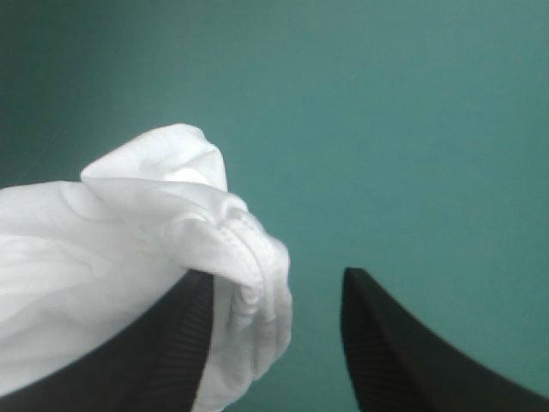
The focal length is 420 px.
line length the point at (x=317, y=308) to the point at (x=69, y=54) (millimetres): 187
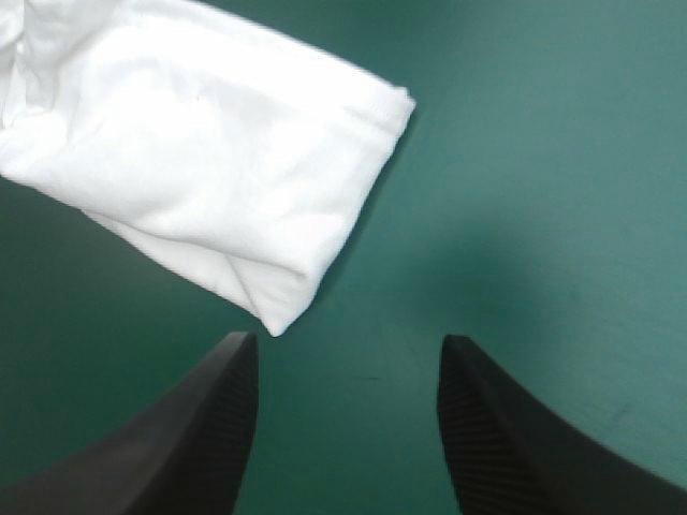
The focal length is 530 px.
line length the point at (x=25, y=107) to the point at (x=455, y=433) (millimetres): 329
